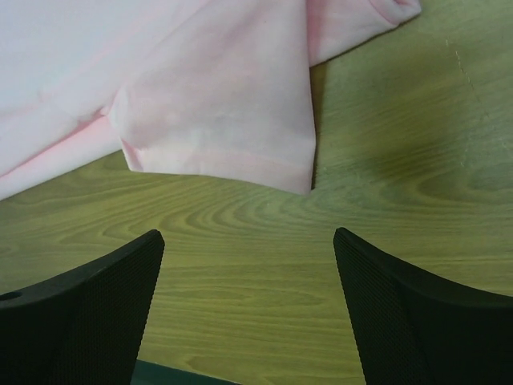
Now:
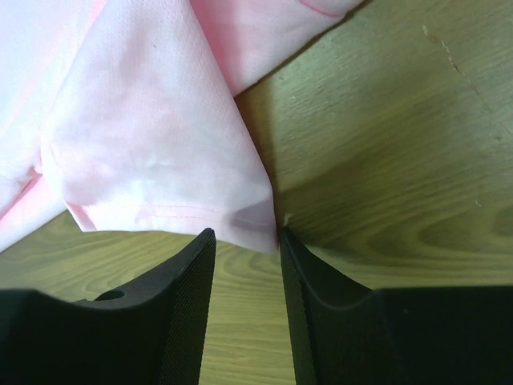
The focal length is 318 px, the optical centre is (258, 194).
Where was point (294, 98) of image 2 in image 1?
[348, 77]
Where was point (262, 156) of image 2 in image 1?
[312, 118]
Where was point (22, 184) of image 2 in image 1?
[80, 123]
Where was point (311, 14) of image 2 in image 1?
[380, 19]
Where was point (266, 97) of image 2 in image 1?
[327, 74]
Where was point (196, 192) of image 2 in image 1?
[250, 143]
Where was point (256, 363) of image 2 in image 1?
[261, 303]
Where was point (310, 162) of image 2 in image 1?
[349, 126]
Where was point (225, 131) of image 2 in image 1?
[295, 92]
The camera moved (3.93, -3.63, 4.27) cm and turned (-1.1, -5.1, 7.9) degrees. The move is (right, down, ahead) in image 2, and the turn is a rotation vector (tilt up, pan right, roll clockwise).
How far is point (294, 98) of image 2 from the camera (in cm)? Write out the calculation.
In image 1: (348, 77)
Lens distortion: small
With the camera's turn undone = (348, 77) rotated by (1.1, 5.1, -7.9) degrees = (362, 53)
Parallax in x = 362 - 294 = 68 px
Pixels from centre = 362 - 258 = 104 px
Depth = (focal length · move right - pixels from centre · move ahead) / parallax = (318 · 3.93 - 104 · 4.27) / 68 = (1249.74 - 444.08) / 68 = 805.66 / 68 = 11.8 cm
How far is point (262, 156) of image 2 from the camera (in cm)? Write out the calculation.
In image 1: (312, 118)
Lens distortion: small
With the camera's turn undone = (312, 118) rotated by (1.1, 5.1, -7.9) degrees = (330, 101)
Parallax in x = 330 - 262 = 68 px
Pixels from centre = 330 - 258 = 72 px
Depth = (focal length · move right - pixels from centre · move ahead) / parallax = (318 · 3.93 - 72 · 4.27) / 68 = (1249.74 - 307.44) / 68 = 942.3 / 68 = 13.9 cm
